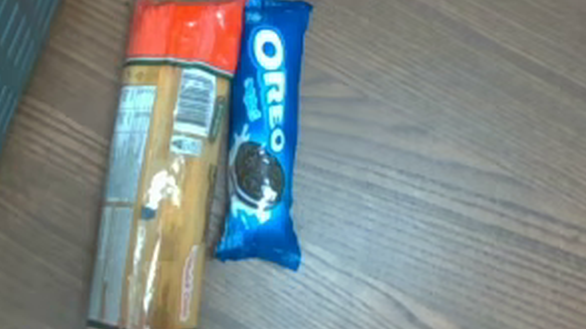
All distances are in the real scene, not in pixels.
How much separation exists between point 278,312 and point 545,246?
20.9 cm

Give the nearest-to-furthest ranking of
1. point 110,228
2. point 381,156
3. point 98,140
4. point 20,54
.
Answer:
point 20,54, point 110,228, point 98,140, point 381,156

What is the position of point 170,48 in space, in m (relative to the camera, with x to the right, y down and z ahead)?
(-0.084, -0.079, 0.433)

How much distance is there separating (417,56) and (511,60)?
7.6cm

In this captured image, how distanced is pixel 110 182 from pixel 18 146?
8.3 cm

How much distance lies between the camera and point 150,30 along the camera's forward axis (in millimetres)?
441

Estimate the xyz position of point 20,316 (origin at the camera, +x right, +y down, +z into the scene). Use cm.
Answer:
(-19.0, 10.6, 44.2)

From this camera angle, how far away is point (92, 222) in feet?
1.500

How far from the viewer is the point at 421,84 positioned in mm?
508

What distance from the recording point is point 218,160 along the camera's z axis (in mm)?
453

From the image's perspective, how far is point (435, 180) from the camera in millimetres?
500

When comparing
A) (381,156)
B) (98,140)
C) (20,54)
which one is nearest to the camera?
(20,54)

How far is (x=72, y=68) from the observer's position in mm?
468

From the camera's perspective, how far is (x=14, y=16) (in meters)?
0.341

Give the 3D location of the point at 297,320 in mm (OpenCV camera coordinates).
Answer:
(3, 111, 472)

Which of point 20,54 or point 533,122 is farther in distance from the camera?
point 533,122

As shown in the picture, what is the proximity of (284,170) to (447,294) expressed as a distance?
15.6 centimetres

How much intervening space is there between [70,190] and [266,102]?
0.154 m

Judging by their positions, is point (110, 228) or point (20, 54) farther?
point (110, 228)

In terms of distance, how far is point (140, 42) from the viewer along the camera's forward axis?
44.3 cm

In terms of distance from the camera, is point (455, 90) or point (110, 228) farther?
point (455, 90)

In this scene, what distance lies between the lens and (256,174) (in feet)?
1.456

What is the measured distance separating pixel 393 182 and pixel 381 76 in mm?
82
